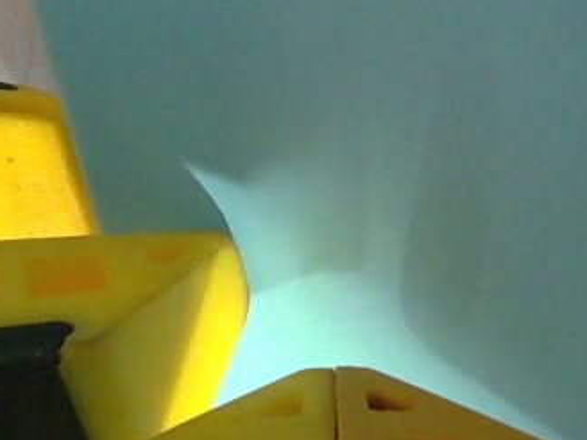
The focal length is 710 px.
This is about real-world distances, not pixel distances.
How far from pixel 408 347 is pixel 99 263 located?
46 millimetres

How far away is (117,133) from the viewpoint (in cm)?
13.5

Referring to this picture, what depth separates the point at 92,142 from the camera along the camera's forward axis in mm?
139

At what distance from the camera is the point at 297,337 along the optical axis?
129 millimetres

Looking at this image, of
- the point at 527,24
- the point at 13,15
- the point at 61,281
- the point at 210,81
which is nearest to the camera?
the point at 527,24

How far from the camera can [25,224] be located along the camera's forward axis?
0.494 ft

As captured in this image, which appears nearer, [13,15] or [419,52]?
[419,52]

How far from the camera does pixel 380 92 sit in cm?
8.8

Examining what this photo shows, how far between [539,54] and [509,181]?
1.6 centimetres

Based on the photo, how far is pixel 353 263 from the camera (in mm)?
109

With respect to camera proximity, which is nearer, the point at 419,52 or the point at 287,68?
the point at 419,52

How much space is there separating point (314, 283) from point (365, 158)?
0.031 metres

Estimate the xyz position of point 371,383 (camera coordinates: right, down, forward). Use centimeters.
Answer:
(0.9, 2.0, 8.7)

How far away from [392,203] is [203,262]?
0.028m

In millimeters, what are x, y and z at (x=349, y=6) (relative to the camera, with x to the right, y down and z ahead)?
(7, -27, 85)

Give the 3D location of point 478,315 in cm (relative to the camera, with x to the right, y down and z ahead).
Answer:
(2.4, 1.2, 9.2)

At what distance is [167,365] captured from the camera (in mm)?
92

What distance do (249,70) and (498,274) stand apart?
0.157 feet

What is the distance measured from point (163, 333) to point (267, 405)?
0.017 meters

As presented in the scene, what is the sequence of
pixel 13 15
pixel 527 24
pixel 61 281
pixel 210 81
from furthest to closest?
pixel 13 15 > pixel 210 81 > pixel 61 281 > pixel 527 24

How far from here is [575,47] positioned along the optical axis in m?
0.065

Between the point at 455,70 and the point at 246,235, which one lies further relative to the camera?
the point at 246,235

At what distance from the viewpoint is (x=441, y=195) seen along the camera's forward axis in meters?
0.087
